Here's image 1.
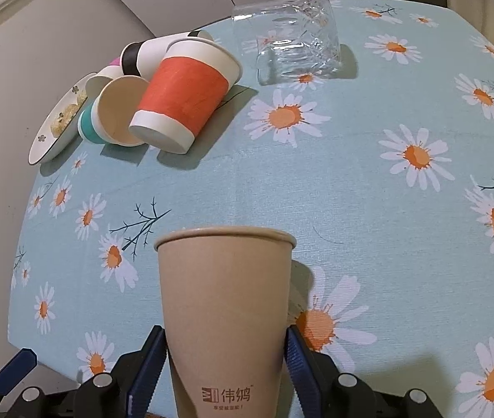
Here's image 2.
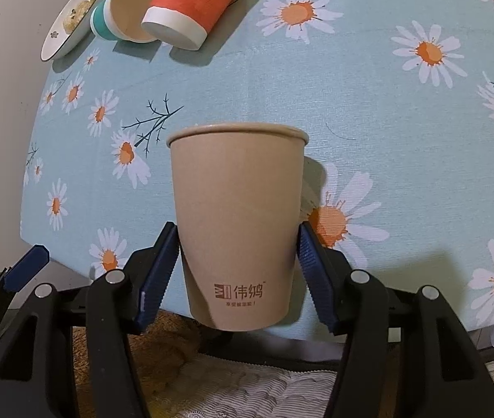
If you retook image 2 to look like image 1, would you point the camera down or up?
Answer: up
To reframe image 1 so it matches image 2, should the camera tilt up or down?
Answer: down
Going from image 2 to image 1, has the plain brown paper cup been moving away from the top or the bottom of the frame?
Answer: the top
